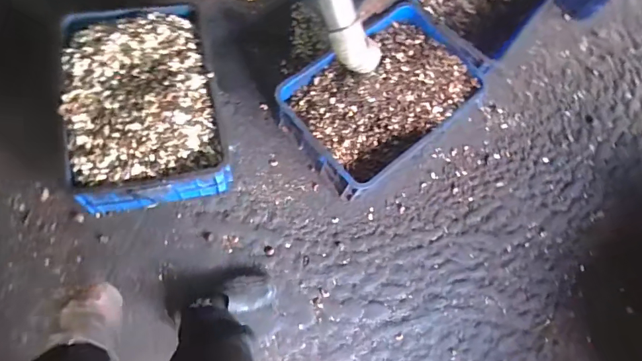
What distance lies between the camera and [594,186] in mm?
1352

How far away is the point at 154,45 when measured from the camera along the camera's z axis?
3.723ft

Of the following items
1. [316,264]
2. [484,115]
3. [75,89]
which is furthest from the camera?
[484,115]

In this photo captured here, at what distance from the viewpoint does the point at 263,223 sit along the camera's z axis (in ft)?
4.08

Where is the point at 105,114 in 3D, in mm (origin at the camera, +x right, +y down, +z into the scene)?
(-529, -162, 1049)

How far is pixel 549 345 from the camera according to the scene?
1.19 metres

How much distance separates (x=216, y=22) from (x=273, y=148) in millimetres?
445

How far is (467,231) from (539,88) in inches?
23.07

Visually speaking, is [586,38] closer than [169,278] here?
No

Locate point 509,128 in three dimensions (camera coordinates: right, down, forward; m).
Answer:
(0.621, -0.171, 1.378)

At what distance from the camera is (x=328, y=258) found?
4.048 ft

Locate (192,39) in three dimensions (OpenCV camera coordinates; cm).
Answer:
(-35.8, -39.6, 118.9)

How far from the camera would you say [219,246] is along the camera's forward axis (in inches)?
47.21

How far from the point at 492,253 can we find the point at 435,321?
26.8 centimetres

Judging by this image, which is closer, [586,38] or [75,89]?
[75,89]

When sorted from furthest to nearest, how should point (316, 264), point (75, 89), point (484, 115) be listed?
1. point (484, 115)
2. point (316, 264)
3. point (75, 89)

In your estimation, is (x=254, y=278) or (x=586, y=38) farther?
(x=586, y=38)

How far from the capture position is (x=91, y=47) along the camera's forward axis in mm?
1100

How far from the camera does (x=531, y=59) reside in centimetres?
146.1

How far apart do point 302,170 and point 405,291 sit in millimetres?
470

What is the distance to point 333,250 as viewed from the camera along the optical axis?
1.24m

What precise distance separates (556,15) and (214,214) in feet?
4.40

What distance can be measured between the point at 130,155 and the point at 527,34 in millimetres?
1325
